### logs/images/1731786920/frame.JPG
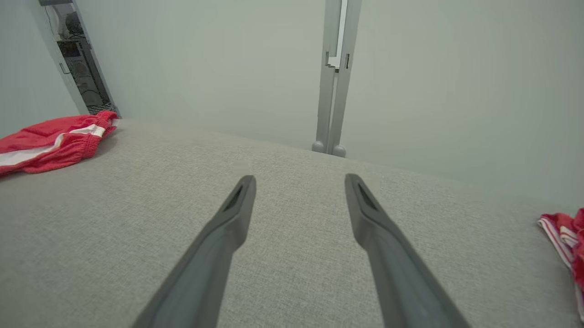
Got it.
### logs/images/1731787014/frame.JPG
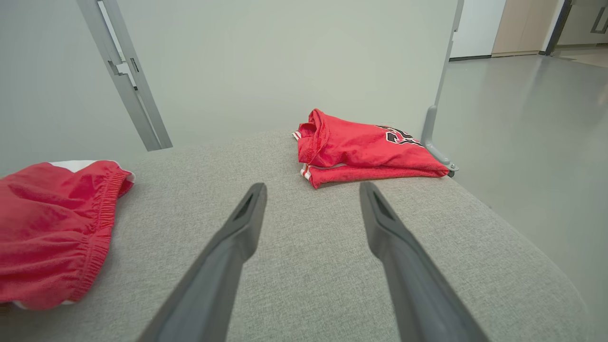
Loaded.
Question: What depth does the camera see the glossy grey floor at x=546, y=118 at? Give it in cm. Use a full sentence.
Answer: The glossy grey floor at x=546, y=118 appears at a camera distance of 177.9 cm.

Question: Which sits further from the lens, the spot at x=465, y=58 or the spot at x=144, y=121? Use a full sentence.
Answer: Comparing how far the spot at x=144, y=121 and the spot at x=465, y=58 are from the camera, the farther is the spot at x=465, y=58.

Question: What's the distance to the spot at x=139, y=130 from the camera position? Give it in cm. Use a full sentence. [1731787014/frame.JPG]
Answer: The photo places the spot at x=139, y=130 at a depth of 68.0 cm.

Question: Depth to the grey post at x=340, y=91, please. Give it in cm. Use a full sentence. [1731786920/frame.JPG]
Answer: Relative to the camera, the grey post at x=340, y=91 sits at a depth of 61.9 cm.

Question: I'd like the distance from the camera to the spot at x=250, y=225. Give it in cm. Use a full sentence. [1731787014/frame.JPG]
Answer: The camera depth at the spot at x=250, y=225 is 8.3 cm.

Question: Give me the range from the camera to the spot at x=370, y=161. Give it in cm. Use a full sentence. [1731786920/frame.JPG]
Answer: The range from the camera to the spot at x=370, y=161 is 68.9 cm.

